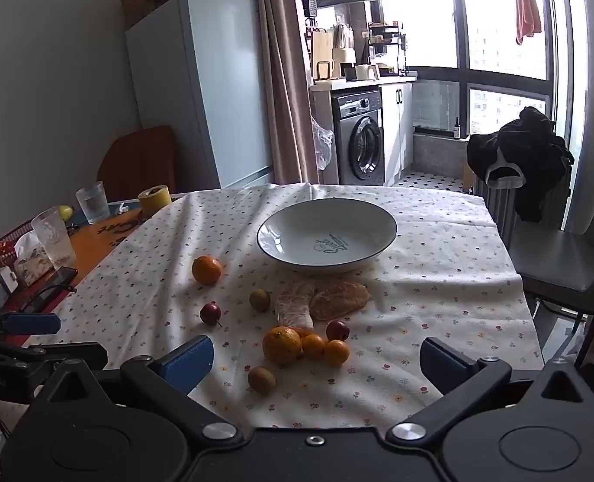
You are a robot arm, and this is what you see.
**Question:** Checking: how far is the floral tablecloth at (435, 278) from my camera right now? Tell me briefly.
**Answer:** I'd estimate 39.2 cm.

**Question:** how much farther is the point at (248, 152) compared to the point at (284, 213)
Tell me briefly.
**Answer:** It's 81.7 cm farther away.

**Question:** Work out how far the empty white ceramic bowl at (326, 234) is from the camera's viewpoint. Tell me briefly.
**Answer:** Approximately 52.2 cm.

